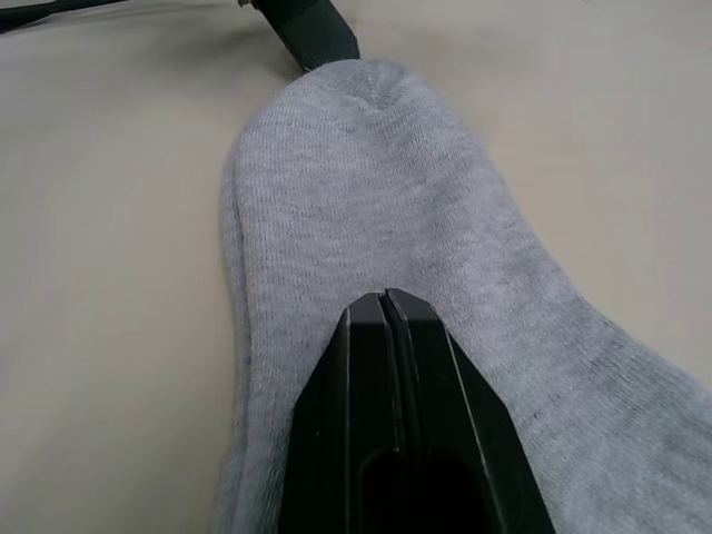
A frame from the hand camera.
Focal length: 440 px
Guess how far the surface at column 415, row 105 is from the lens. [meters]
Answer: 0.133 m
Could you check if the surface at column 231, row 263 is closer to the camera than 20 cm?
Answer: Yep
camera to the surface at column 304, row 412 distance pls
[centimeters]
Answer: 6.3 cm
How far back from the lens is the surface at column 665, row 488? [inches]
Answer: 2.9 in
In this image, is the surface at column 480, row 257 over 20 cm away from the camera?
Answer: Nope
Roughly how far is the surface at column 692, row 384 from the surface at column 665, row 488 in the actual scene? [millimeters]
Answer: 21 mm
